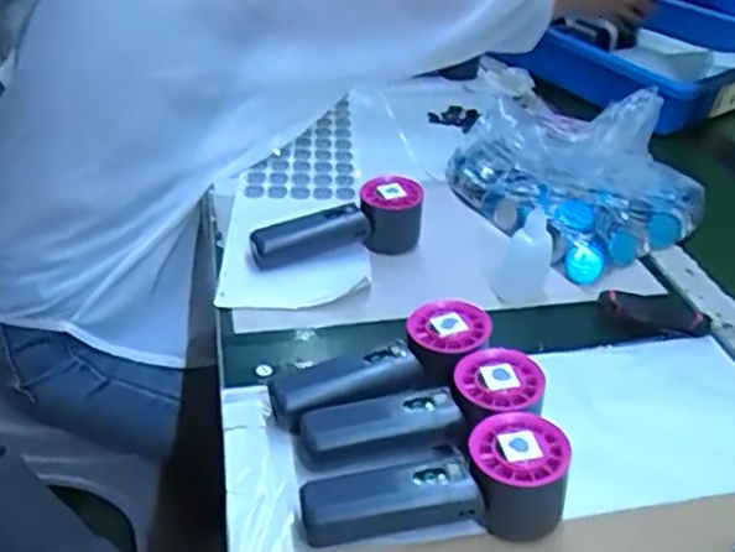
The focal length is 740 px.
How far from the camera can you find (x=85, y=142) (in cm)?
73.1

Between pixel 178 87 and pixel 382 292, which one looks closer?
pixel 382 292

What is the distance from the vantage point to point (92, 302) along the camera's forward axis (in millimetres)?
752

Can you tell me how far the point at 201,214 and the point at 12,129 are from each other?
0.211 m

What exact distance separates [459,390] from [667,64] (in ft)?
2.420

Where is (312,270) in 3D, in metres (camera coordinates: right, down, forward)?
(-0.049, -0.005, 0.663)

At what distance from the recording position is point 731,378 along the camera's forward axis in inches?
22.56

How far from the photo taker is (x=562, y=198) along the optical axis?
0.720 metres

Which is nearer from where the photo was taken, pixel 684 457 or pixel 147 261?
pixel 684 457

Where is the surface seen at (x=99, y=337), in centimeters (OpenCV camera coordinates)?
(-27.1, 6.2, 75.4)

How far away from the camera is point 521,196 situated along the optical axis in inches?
28.39

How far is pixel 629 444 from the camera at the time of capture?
1.671 feet

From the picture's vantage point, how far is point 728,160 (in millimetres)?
954

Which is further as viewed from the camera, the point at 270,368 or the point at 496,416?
the point at 270,368

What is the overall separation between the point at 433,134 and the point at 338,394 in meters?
0.494

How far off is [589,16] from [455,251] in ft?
2.062

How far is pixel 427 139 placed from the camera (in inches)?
34.95

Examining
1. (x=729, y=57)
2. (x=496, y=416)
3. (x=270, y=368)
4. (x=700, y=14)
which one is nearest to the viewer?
(x=496, y=416)

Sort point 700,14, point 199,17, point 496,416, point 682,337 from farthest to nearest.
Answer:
point 700,14 → point 199,17 → point 682,337 → point 496,416

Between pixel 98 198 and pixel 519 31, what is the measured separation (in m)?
0.528

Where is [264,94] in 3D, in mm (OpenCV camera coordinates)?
(-110, -192, 789)

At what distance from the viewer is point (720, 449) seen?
1.652 ft

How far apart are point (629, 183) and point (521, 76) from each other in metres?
0.363
